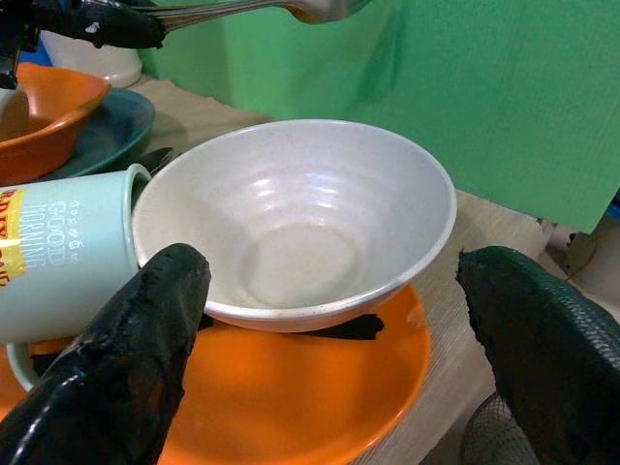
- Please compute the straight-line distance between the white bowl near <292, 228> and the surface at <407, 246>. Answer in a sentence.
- The distance separating the white bowl near <292, 228> and the surface at <407, 246> is roughly 75 mm.
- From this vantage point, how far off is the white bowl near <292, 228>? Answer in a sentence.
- From the look of it, the white bowl near <292, 228> is 235 mm from the camera.
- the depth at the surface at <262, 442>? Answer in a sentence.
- The camera depth at the surface at <262, 442> is 158 mm.
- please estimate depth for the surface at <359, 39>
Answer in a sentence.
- The distance between the camera and the surface at <359, 39> comes out to 294 mm.
